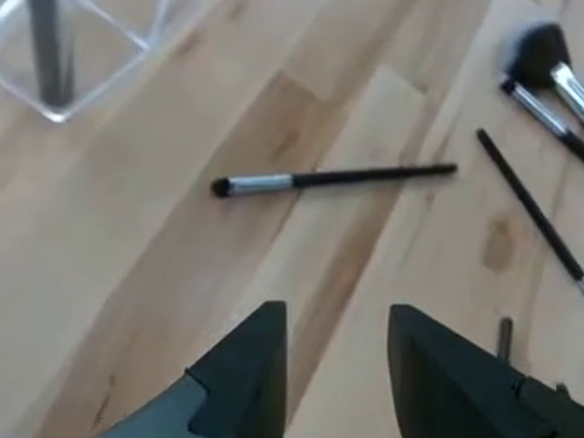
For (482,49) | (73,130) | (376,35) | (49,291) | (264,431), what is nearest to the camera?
(264,431)

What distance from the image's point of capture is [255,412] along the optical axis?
0.212 feet

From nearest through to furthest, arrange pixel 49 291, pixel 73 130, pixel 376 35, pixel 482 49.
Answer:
1. pixel 49 291
2. pixel 73 130
3. pixel 376 35
4. pixel 482 49

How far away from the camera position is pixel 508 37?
37.3 cm

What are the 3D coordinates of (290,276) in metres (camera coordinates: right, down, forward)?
(-0.001, 0.026, 0.249)

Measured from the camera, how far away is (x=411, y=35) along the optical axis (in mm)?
336

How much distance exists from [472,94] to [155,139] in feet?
0.643

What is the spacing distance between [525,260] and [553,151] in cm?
8.5

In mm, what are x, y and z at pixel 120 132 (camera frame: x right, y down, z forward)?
(-74, -37, 242)

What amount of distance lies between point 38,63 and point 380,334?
0.183 m

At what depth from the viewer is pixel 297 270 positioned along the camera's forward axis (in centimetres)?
25.1

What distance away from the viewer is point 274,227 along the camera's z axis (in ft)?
0.836

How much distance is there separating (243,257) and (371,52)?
149 millimetres

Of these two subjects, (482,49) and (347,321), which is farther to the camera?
(482,49)

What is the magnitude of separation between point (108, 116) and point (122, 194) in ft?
0.120

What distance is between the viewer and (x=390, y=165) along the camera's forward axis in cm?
29.4

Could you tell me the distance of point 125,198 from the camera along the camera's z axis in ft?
0.763

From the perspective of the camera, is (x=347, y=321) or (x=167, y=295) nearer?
(x=167, y=295)

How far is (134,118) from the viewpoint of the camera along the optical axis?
0.247 m

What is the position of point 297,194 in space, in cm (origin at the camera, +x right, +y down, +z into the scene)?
(0.2, -1.1, 26.6)

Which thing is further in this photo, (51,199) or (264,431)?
(51,199)

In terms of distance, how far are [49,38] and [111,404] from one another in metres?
0.139

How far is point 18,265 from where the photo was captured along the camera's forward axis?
0.680ft
